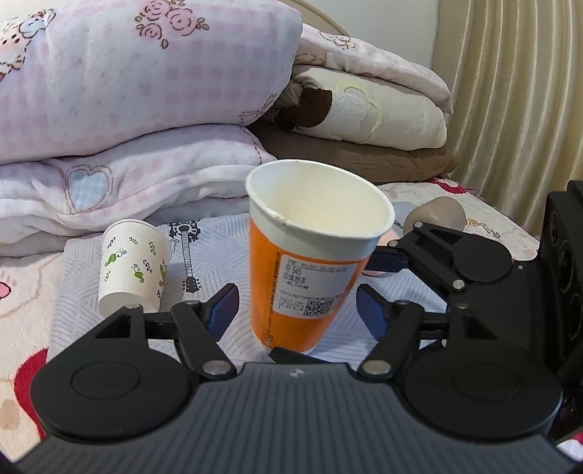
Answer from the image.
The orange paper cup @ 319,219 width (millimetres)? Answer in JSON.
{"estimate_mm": 65}
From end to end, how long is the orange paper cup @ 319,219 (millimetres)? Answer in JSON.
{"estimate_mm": 112}
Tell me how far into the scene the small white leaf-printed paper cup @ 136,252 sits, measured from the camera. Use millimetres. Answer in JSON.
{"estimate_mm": 199}
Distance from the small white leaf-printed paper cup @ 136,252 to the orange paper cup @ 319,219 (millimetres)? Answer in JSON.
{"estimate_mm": 151}
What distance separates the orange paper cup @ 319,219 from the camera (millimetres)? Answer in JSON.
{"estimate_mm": 184}
